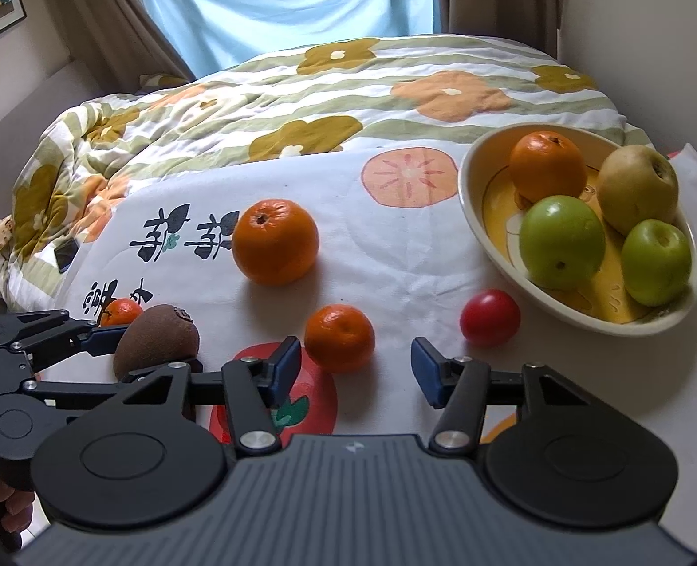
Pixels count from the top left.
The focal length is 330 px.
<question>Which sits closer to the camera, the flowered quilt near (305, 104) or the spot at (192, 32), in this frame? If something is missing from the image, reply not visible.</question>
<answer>The flowered quilt near (305, 104).</answer>
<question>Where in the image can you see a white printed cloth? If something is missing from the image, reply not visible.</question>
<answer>(394, 259)</answer>
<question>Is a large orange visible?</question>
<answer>Yes.</answer>
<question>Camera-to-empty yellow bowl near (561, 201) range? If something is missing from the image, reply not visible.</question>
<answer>not visible</answer>
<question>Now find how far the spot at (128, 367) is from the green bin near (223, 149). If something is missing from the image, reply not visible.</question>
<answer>not visible</answer>
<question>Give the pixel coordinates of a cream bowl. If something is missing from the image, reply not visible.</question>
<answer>(474, 215)</answer>
